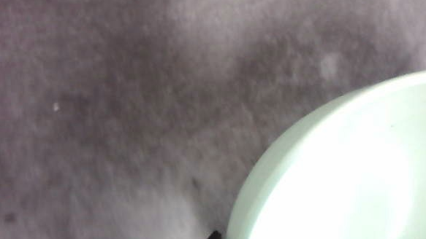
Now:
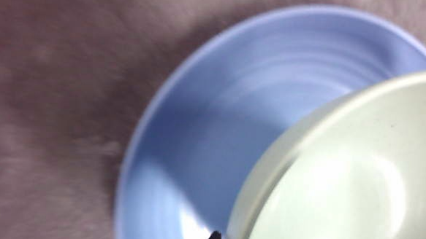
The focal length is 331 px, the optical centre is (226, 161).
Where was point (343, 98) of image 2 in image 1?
moved
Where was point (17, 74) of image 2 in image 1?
out of view
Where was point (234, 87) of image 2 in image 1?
out of view
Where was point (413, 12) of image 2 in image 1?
out of view
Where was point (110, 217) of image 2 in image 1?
out of view
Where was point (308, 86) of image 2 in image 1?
out of view
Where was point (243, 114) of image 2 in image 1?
out of view
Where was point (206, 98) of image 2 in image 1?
out of view
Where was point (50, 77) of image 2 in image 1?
out of view
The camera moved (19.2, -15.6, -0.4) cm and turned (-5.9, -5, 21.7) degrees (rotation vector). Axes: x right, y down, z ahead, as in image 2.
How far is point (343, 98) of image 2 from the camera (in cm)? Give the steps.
Same point in image 1: it moved, so can't triangulate
Estimated depth ≈ 10.0 cm
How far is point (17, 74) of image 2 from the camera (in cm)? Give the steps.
Same point in image 1: out of view, so can't triangulate
Estimated depth ≈ 15.5 cm
